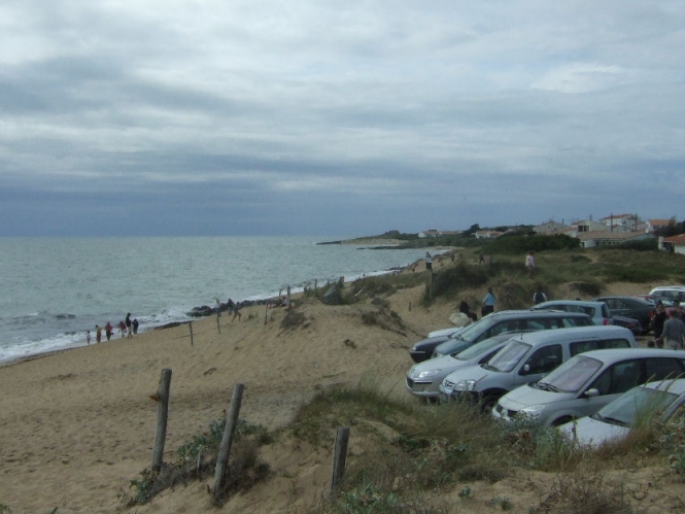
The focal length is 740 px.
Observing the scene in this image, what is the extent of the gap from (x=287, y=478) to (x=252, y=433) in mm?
977

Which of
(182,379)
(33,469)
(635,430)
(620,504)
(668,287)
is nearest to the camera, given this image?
(620,504)

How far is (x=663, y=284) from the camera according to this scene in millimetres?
40823

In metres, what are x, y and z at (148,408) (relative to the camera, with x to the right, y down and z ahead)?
(-4.88, 3.81, 18.72)

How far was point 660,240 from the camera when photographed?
81.4 meters

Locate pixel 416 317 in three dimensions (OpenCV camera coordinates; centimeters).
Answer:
(306, 251, 3111)

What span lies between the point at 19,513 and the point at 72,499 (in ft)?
2.53

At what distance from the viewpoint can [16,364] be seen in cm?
3295

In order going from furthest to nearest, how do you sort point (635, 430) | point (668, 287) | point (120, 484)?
point (668, 287), point (120, 484), point (635, 430)

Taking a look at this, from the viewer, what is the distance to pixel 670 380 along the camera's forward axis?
10198 millimetres

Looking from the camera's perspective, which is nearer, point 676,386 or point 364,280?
point 676,386

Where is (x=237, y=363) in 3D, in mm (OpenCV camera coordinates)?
(-3323, 3339, 23486)

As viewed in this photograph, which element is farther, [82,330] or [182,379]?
[82,330]

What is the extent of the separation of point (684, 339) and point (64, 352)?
91.3ft

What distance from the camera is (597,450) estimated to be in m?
7.86

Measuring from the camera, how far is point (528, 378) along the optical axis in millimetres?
12736

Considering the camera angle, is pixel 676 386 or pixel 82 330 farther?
pixel 82 330

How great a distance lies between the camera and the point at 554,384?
11.0 meters

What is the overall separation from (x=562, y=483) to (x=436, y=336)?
14734 mm

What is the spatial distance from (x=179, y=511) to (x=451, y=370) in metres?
7.25

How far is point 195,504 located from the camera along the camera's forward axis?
309 inches

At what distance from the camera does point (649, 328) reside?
2435 centimetres

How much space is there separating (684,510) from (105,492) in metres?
7.96
